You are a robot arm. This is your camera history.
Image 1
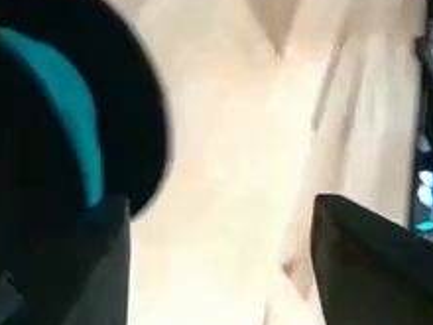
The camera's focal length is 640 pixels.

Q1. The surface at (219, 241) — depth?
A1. 10.6 inches

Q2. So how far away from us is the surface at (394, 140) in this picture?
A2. 20.3 inches

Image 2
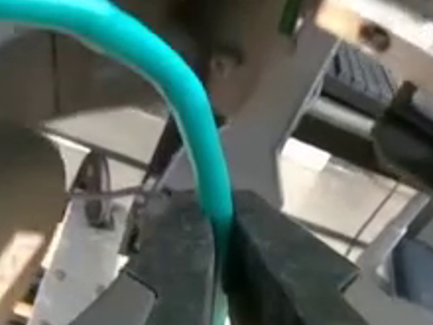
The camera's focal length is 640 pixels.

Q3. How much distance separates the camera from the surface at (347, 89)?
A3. 30.1 inches

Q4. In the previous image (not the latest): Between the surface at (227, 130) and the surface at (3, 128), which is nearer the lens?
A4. the surface at (3, 128)

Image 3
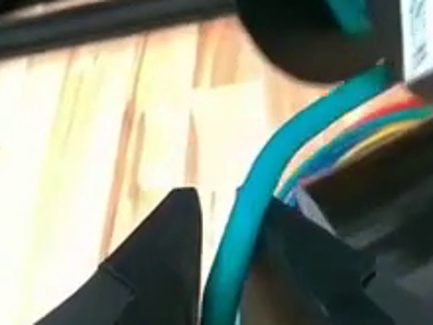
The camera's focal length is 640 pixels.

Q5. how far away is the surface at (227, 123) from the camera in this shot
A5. 14.3 inches

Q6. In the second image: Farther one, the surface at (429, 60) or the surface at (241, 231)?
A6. the surface at (429, 60)

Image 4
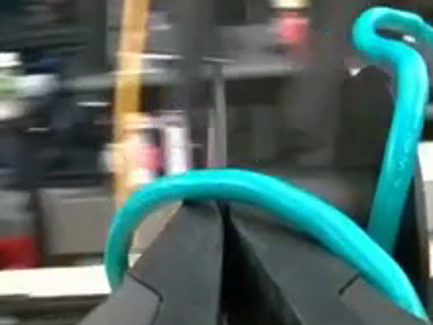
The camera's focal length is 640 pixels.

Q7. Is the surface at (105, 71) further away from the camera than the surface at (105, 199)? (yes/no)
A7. no

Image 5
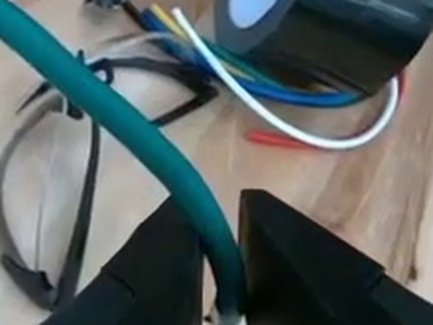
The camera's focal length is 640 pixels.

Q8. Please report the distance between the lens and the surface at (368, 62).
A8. 12.6 inches

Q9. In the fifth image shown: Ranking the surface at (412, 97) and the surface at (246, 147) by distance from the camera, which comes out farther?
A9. the surface at (412, 97)

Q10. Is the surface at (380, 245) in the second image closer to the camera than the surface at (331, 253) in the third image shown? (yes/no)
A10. no

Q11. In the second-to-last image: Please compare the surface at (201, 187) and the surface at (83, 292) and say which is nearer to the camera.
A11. the surface at (201, 187)

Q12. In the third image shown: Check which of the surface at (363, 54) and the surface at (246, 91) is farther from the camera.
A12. the surface at (246, 91)

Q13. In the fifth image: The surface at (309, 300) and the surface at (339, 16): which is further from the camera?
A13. the surface at (339, 16)

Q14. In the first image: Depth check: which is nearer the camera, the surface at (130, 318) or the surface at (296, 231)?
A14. the surface at (130, 318)

